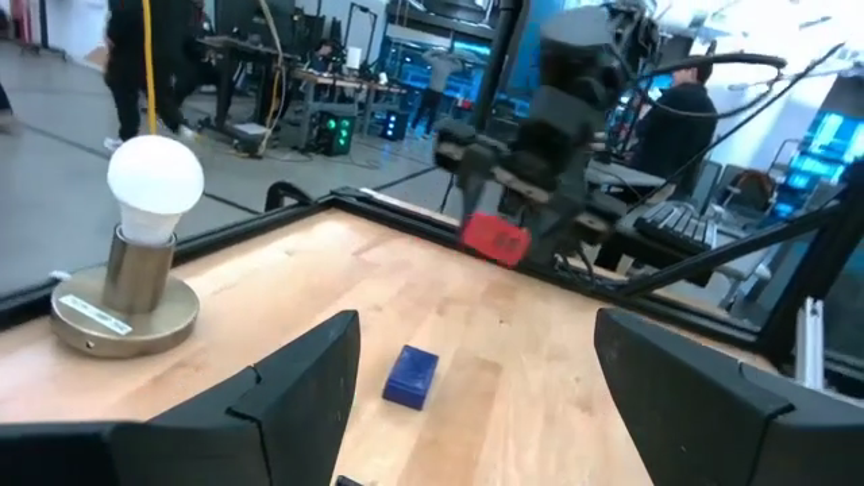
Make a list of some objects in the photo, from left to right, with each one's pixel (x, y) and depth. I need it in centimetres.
- metal lamp base: [80, 319]; 31.2 cm
- white light bulb: [154, 180]; 29.4 cm
- black computer tower: [334, 135]; 504.2 cm
- black computer tower: [394, 127]; 552.4 cm
- blue block: [409, 382]; 35.6 cm
- black keyboard: [677, 226]; 90.1 cm

